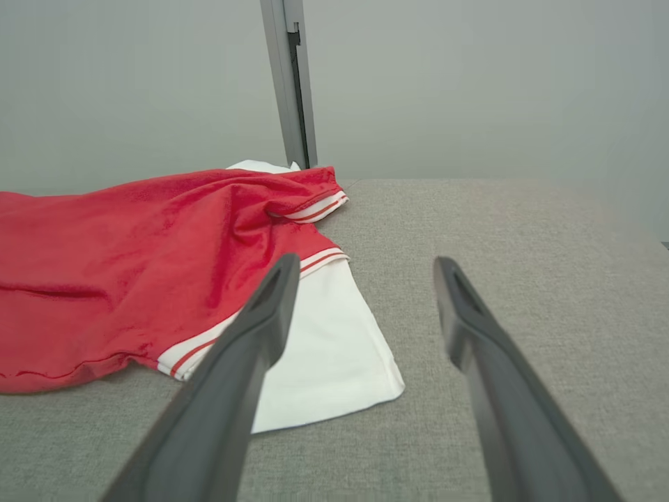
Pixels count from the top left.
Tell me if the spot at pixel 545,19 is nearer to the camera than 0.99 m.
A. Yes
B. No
A
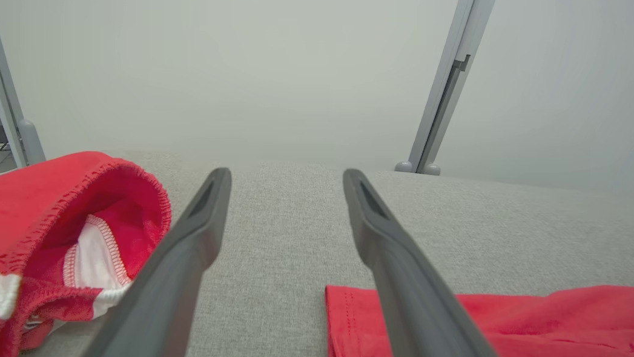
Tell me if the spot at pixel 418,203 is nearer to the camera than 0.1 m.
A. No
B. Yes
A
